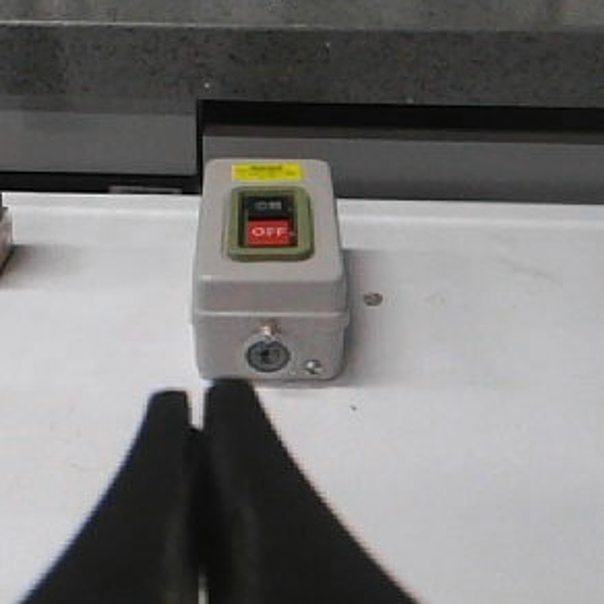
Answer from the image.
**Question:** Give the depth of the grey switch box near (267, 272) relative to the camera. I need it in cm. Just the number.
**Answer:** 38.3

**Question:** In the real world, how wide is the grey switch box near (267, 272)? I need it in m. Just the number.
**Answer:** 0.058

